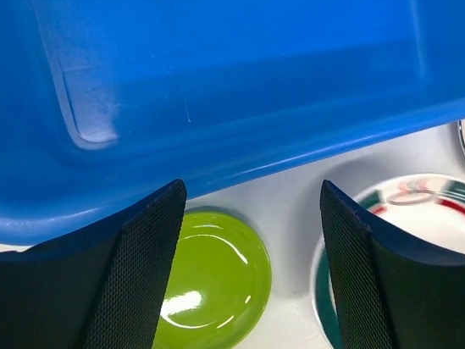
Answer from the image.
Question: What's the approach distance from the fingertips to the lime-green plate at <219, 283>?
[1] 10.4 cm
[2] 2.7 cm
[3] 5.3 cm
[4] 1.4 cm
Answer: 2

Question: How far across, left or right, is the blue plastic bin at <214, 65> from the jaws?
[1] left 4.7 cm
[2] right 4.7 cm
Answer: 1

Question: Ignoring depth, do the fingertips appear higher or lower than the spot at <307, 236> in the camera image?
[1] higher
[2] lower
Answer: 1

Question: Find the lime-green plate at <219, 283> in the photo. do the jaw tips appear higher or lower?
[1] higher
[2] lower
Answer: 1

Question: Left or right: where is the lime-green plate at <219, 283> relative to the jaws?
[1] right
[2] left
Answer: 2

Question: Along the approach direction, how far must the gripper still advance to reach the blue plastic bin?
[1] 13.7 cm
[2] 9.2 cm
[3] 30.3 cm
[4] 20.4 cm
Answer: 4

